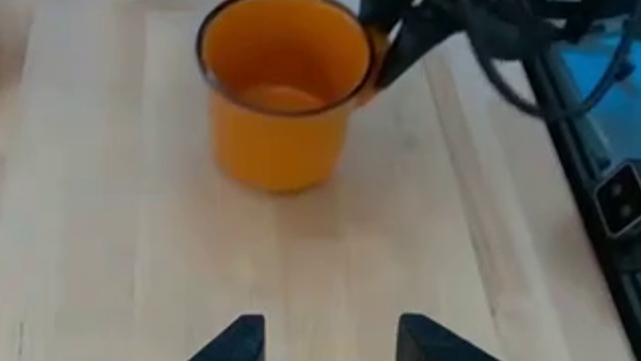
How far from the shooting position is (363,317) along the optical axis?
1.393ft

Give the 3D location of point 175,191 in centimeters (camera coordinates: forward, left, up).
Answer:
(45.7, 10.4, -0.8)

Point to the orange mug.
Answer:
(283,89)

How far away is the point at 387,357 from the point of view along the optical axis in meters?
0.411

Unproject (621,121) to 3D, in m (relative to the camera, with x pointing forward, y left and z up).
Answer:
(1.883, -0.832, 0.160)

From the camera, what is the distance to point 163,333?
1.285 ft

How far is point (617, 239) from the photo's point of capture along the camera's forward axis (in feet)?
1.580

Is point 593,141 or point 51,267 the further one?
point 593,141

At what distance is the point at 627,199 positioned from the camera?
475 millimetres

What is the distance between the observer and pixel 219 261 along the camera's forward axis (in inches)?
16.91

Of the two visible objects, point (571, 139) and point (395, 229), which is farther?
point (571, 139)

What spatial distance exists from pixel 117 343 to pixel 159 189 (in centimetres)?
11.9

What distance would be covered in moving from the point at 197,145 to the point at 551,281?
27.5cm

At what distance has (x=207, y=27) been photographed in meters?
0.429

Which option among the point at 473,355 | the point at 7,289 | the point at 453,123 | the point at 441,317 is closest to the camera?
the point at 473,355

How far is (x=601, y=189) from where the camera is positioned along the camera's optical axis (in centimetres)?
50.2

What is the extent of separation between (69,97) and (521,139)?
0.364m

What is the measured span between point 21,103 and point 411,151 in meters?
0.303
